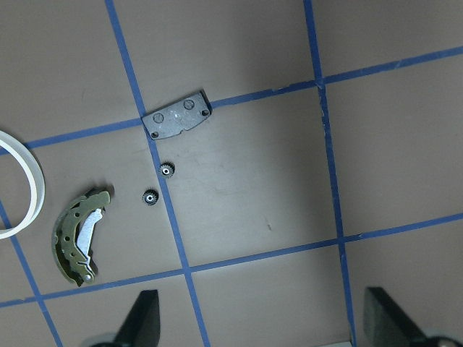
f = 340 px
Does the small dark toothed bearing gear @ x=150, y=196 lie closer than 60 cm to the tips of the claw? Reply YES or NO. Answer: YES.
